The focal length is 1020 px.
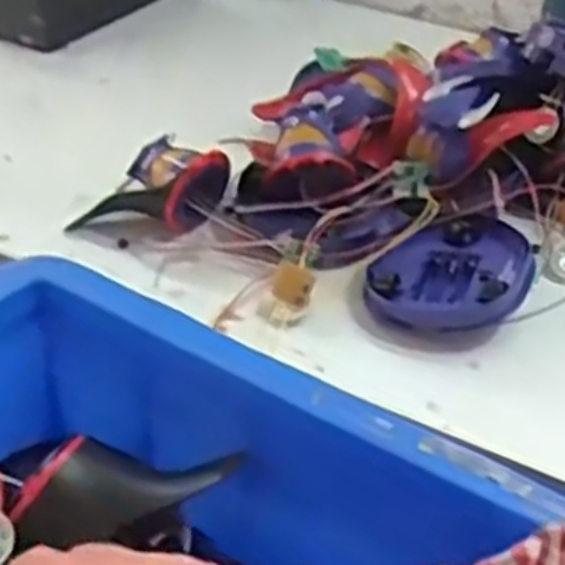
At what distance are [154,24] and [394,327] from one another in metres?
0.477

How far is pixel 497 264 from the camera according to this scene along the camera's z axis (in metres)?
0.646

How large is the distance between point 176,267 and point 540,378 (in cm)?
24.8

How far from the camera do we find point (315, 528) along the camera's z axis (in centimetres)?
45.9

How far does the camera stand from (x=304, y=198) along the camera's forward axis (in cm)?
70.3

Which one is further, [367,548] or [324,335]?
[324,335]

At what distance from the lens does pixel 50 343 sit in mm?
526

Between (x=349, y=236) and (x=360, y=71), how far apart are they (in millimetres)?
153

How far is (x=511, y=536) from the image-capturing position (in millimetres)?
391

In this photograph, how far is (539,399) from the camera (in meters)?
0.589

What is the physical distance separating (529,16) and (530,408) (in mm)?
533

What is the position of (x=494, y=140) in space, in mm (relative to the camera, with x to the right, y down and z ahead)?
(155, -104, 736)

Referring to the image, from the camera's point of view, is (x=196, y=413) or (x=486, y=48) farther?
(x=486, y=48)

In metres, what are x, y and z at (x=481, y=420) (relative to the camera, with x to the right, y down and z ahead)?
(0.114, 0.079, 0.581)

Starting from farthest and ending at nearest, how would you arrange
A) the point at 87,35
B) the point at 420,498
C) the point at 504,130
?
the point at 87,35 → the point at 504,130 → the point at 420,498

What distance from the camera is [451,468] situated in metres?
0.402

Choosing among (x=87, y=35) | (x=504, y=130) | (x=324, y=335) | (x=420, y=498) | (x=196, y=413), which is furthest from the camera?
(x=87, y=35)

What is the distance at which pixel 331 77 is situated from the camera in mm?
779

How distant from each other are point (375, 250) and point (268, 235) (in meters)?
0.073

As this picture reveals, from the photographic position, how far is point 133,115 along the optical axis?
857 mm

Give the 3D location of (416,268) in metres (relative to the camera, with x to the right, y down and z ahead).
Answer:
(0.089, -0.009, 0.675)

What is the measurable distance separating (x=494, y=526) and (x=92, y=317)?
21.2 cm
